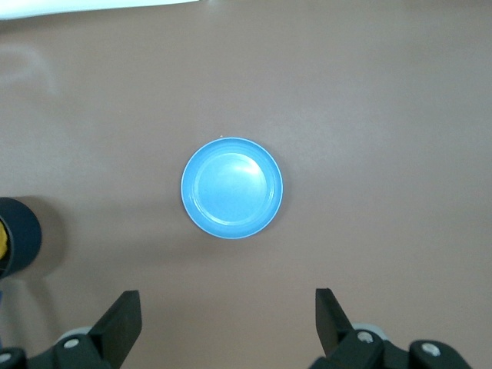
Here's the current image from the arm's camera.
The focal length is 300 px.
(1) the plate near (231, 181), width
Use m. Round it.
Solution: Roughly 0.20 m.
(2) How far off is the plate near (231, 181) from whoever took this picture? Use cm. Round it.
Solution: Somewhere near 59 cm.
